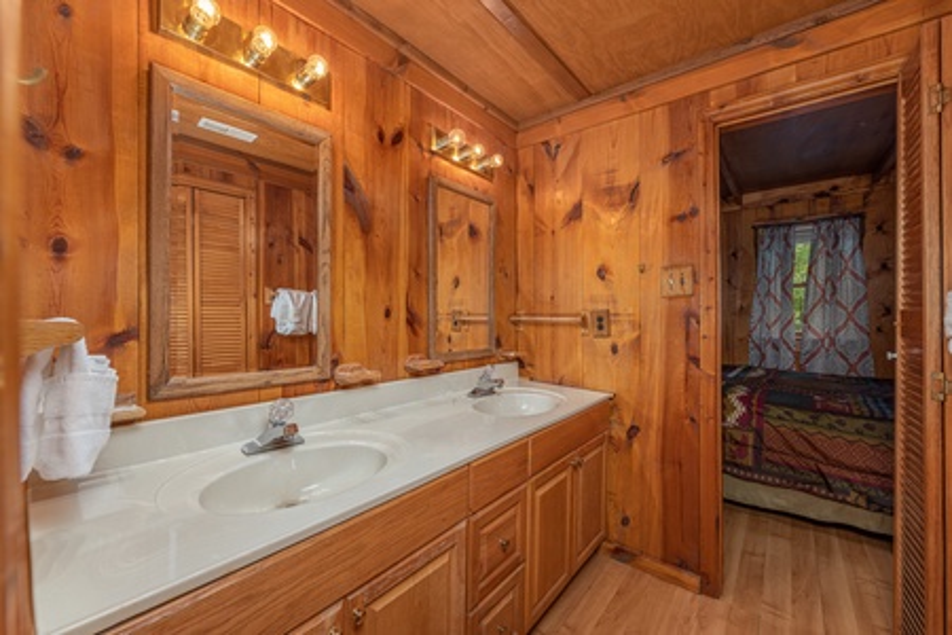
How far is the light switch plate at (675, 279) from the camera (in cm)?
169.8
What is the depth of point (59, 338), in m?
0.517
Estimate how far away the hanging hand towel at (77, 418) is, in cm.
73.1
